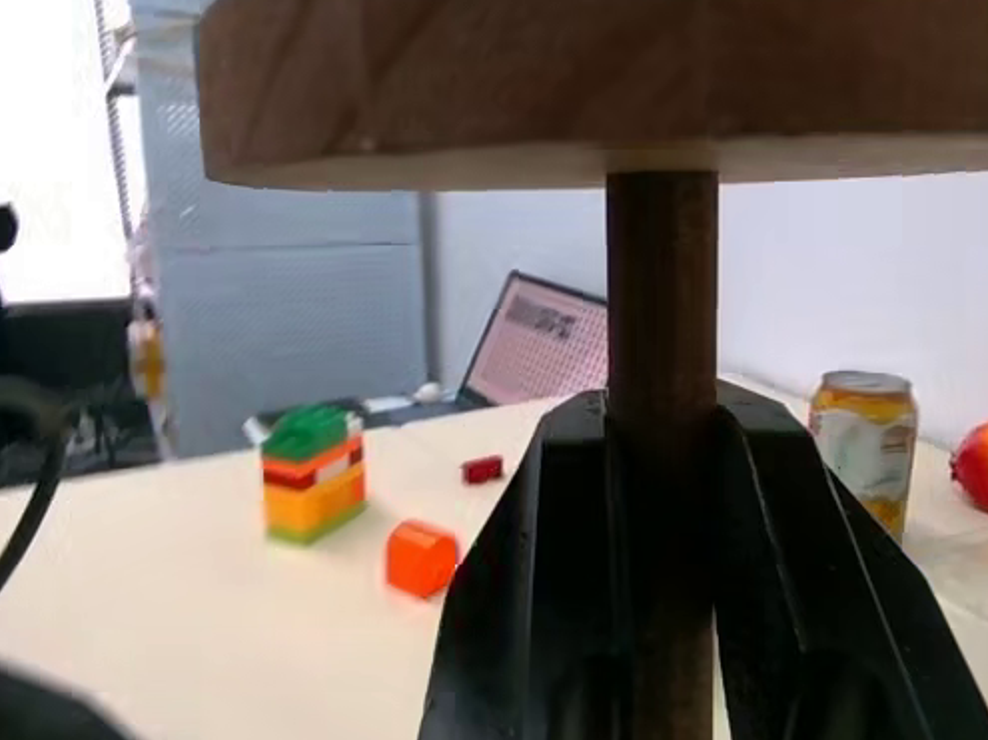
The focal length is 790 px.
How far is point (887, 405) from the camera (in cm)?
47.3
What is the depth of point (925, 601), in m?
0.064
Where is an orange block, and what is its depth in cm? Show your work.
Pixel: (420, 549)
Endpoints: (408, 591), (432, 527)
Span in pixels = sqrt((432 - 408)**2 + (591 - 527)**2) = 68 px
Actual span ~ 3.9 cm
Distance from the camera = focal length * actual span / span in pixels = 790 * 3.9 / 68 = 45.3 cm
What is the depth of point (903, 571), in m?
0.066
